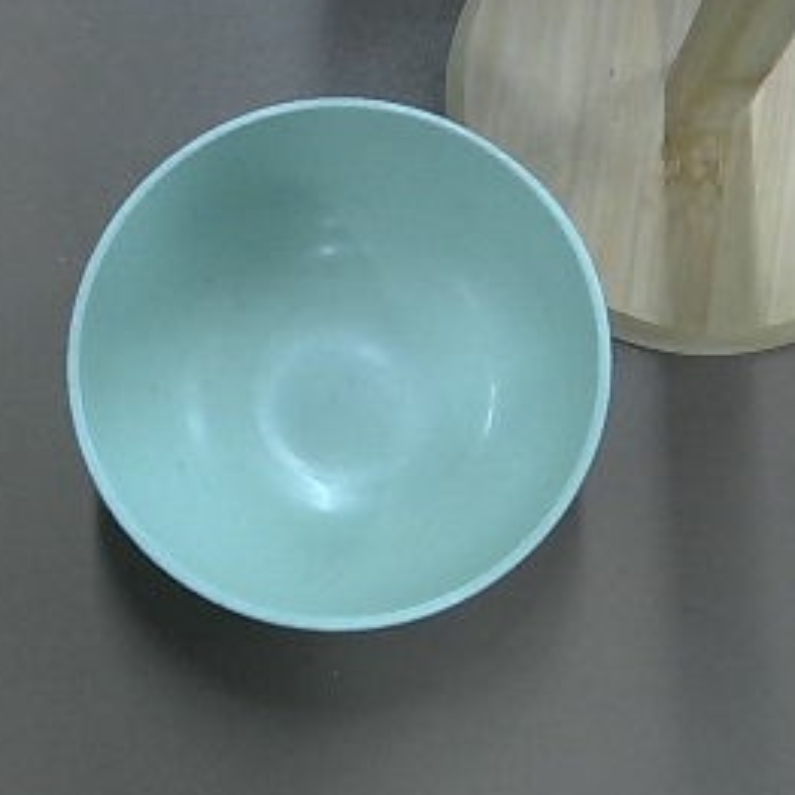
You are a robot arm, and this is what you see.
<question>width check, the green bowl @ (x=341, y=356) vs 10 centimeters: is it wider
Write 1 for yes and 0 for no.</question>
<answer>1</answer>
